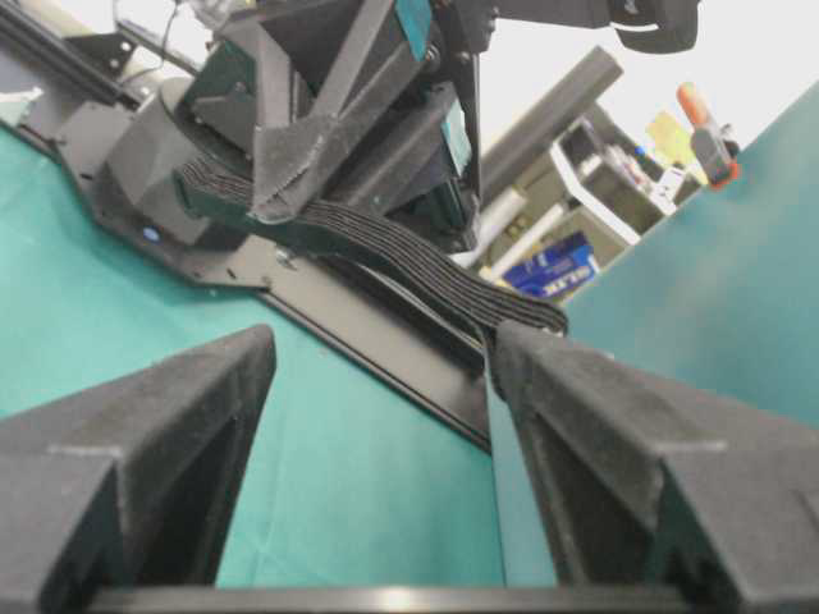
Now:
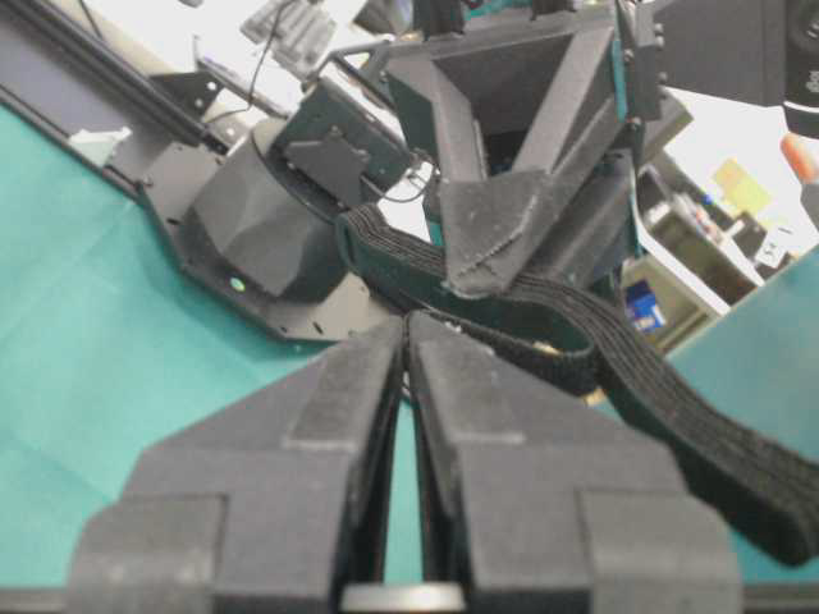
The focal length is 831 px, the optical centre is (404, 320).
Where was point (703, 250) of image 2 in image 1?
[634, 200]
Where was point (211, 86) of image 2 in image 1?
[125, 46]
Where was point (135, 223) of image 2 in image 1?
[50, 178]
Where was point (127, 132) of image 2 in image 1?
[38, 92]
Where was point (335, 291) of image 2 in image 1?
[248, 239]
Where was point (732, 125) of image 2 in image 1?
[663, 77]
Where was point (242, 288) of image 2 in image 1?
[156, 238]
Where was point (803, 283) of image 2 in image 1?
[693, 221]
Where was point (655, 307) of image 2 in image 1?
[591, 257]
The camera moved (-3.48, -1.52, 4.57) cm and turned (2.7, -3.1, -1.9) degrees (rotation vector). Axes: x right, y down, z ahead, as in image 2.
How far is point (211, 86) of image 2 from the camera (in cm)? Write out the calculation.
Same point in image 1: (125, 46)
Lens distortion: small
Corrected for the turn = (125, 46) rotated by (-2.7, 3.1, 1.9) degrees = (186, 85)
Disparity in x = 186 - 211 = -25 px
Pixels from centre = 186 - 404 = -218 px
Depth = (focal length * move right - pixels from centre * move ahead) / disparity = (831 * (-3.48) - (-218) * 4.57) / (-25) = (-2891.88 - (-996.26)) / (-25) = -1895.62 / (-25) = 75.8 cm
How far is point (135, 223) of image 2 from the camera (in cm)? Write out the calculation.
Same point in image 1: (50, 178)
Lens distortion: small
Corrected for the turn = (50, 178) rotated by (-2.7, 3.1, 1.9) degrees = (108, 210)
Disparity in x = 108 - 135 = -27 px
Pixels from centre = 108 - 404 = -296 px
Depth = (focal length * move right - pixels from centre * move ahead) / disparity = (831 * (-3.48) - (-296) * 4.57) / (-27) = (-2891.88 - (-1352.72)) / (-27) = -1539.16 / (-27) = 57.0 cm
